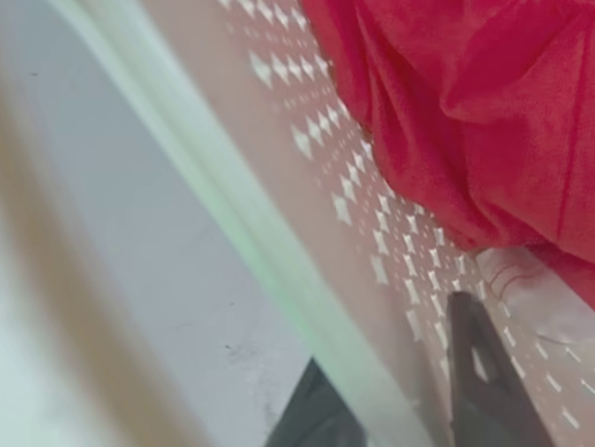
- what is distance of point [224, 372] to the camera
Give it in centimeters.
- About 32.2 cm
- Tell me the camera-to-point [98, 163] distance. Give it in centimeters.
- About 31.4 cm
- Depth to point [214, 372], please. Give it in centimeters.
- About 32.3 cm
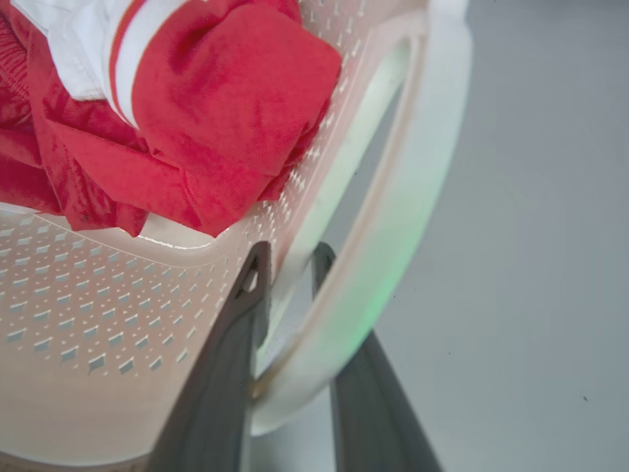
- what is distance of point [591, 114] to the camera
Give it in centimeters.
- About 30.9 cm
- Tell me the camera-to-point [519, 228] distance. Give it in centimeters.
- About 32.5 cm
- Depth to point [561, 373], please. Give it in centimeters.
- About 35.4 cm
